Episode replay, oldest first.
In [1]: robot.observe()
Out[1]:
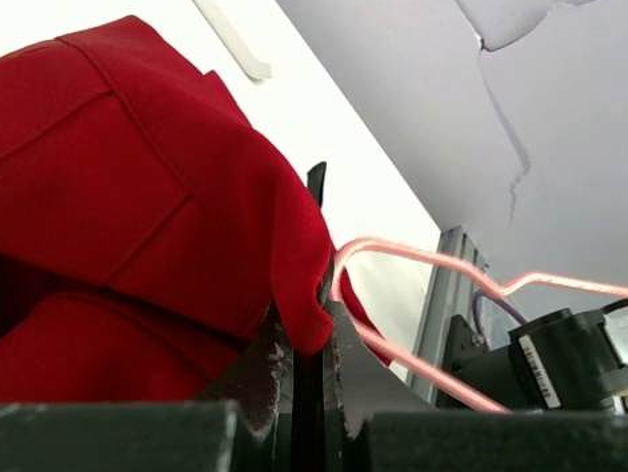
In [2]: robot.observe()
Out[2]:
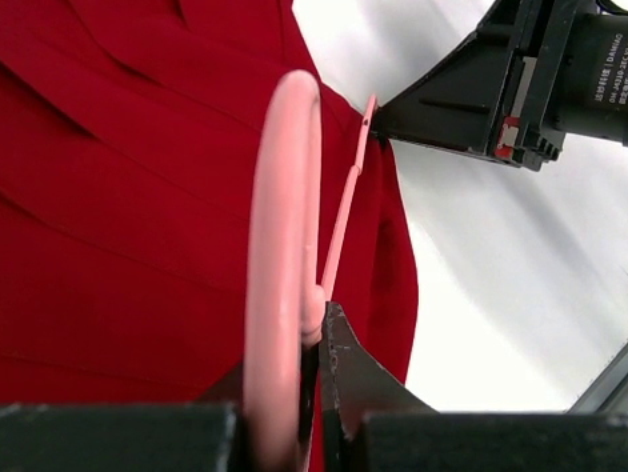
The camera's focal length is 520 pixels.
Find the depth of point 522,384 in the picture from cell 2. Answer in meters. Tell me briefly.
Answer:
Maybe 0.317 meters.
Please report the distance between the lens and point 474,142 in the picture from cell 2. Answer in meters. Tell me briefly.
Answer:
0.272 meters, roughly.
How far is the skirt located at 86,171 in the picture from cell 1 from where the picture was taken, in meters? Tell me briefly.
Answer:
Around 0.154 meters.
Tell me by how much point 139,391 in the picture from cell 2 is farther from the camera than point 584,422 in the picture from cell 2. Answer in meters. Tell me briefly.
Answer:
Estimated 0.206 meters.
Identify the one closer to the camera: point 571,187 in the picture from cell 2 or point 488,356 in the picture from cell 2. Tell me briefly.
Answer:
point 488,356 in the picture from cell 2
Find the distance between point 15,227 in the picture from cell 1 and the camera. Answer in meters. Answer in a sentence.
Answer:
I'd say 0.151 meters.
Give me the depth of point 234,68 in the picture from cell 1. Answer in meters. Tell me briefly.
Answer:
Looks like 0.464 meters.
